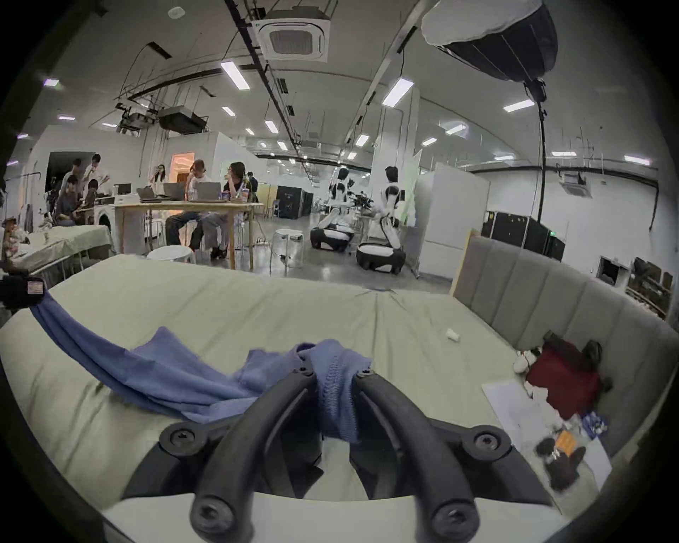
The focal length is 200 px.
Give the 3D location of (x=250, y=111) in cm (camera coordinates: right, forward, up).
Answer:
(-359.0, 589.1, 644.1)

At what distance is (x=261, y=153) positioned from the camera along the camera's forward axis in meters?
7.317

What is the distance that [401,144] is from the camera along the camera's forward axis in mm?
4821

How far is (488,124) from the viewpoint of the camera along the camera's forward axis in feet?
14.215

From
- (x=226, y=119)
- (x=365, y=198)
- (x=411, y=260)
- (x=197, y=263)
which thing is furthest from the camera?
(x=226, y=119)

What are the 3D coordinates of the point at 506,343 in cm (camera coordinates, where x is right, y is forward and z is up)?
(61.9, 54.9, -26.5)

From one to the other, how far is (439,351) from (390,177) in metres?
2.644

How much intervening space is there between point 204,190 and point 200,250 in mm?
873

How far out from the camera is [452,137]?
5797 mm

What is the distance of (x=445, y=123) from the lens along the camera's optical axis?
5211 millimetres

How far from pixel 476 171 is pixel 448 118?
2660 mm

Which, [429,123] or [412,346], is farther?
[429,123]

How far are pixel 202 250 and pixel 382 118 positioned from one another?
5.681 meters

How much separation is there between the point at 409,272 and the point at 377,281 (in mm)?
912

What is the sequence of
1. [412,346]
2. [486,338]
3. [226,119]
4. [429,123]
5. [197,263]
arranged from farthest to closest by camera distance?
[226,119] > [429,123] > [197,263] > [486,338] > [412,346]

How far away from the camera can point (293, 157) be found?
7378mm

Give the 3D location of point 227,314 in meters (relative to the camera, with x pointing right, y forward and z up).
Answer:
(-0.330, 0.524, -0.124)

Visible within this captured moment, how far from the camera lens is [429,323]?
656 mm

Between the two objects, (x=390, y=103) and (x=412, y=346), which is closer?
(x=412, y=346)

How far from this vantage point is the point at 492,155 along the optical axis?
5764mm

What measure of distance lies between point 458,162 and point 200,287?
10.221 meters

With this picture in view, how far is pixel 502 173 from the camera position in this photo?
16.866 feet

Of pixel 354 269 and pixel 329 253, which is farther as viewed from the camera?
pixel 329 253
